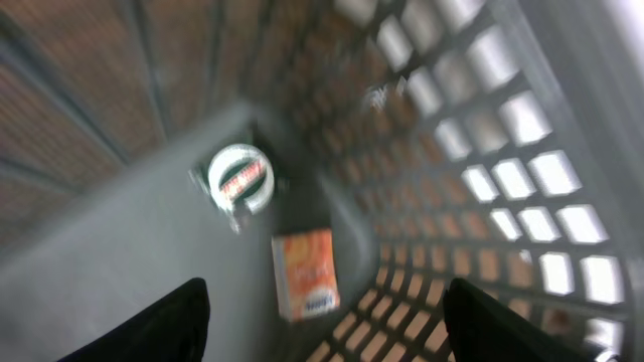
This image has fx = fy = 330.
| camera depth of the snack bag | 30.2 cm. |
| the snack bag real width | 5.4 cm. |
